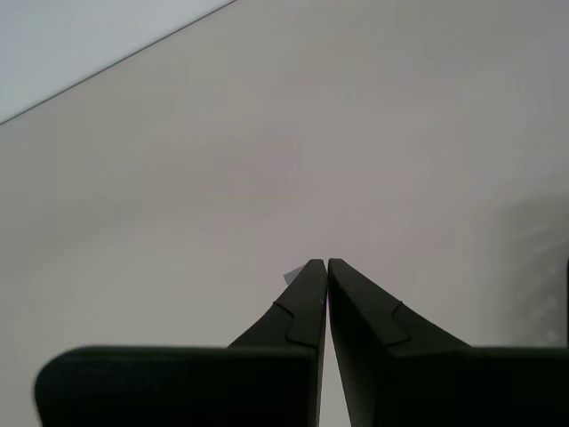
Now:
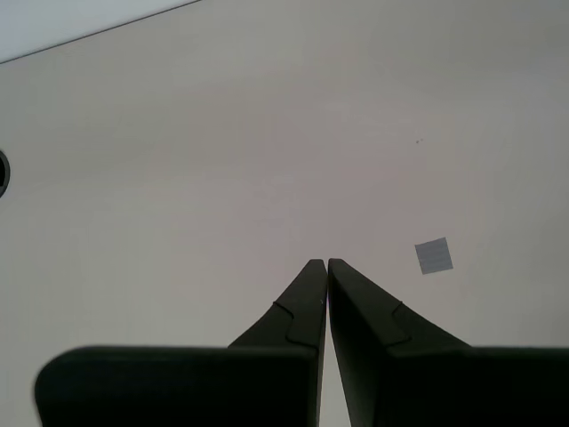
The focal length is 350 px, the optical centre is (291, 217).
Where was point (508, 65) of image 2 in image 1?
[331, 96]
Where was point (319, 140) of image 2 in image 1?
[183, 194]
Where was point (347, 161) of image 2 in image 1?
[209, 209]
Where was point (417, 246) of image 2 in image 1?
[283, 274]
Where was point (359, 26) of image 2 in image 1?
[201, 86]
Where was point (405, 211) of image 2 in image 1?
[267, 244]
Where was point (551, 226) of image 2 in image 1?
[394, 231]
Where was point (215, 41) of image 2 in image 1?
[80, 122]
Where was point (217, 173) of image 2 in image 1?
[99, 243]
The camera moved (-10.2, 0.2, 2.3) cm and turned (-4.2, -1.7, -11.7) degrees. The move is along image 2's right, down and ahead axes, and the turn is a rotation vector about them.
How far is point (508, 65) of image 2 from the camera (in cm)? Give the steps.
Match in image 1: (331, 96)
Lens distortion: small
Without the rotation = (331, 96) rotated by (4.2, 1.7, 11.7) degrees = (370, 78)
Disparity in x = 370 - 508 = -138 px
Pixels from centre = 370 - 291 = 79 px
Depth = (focal length * move right - pixels from centre * move ahead) / disparity = (350 * (-10.2) - 79 * 2.3) / (-138) = (-3570 - 181.7) / (-138) = -3751.7 / (-138) = 27.2 cm
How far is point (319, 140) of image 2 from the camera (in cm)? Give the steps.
Match in image 1: (183, 194)
Lens distortion: small
Without the rotation = (183, 194) rotated by (4.2, 1.7, 11.7) degrees = (203, 148)
Disparity in x = 203 - 319 = -116 px
Pixels from centre = 203 - 291 = -88 px
Depth = (focal length * move right - pixels from centre * move ahead) / disparity = (350 * (-10.2) - (-88) * 2.3) / (-116) = (-3570 - (-202.4)) / (-116) = -3367.6 / (-116) = 29.0 cm
